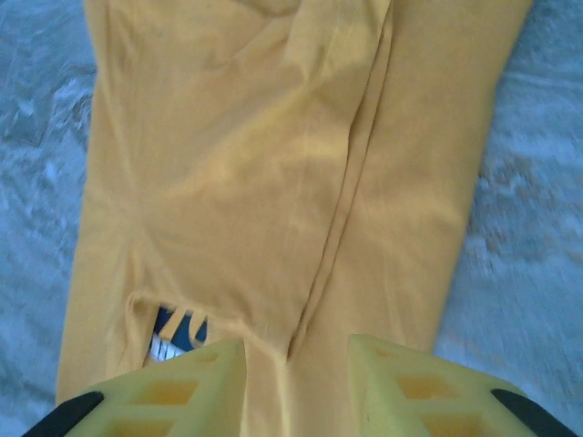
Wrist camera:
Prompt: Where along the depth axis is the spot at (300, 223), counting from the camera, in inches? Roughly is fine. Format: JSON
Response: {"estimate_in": 8}

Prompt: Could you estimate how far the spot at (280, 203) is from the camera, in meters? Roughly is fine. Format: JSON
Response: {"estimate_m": 0.20}

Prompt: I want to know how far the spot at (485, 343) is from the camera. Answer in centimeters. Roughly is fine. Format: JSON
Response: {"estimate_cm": 15}

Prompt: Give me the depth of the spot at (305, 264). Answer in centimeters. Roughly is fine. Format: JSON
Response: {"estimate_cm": 19}

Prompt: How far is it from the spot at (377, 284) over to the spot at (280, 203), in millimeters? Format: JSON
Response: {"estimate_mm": 68}

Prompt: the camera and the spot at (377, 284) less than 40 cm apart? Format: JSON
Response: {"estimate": true}

